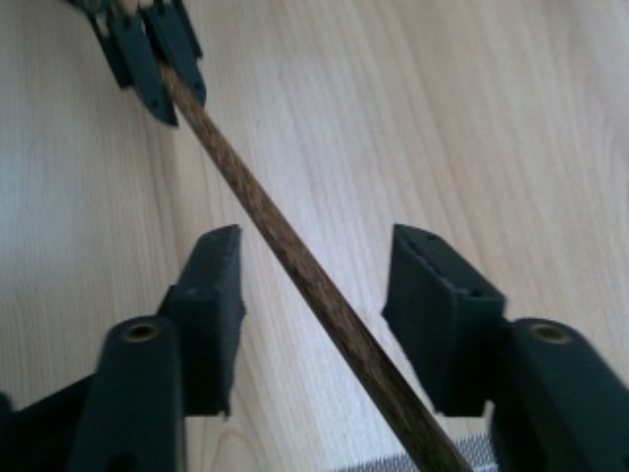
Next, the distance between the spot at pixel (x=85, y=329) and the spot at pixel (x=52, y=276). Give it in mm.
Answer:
27 millimetres
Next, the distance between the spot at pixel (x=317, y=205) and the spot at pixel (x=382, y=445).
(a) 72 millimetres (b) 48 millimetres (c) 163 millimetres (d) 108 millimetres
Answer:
(d)
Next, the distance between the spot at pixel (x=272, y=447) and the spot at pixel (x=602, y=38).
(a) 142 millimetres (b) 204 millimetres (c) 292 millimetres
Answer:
(c)
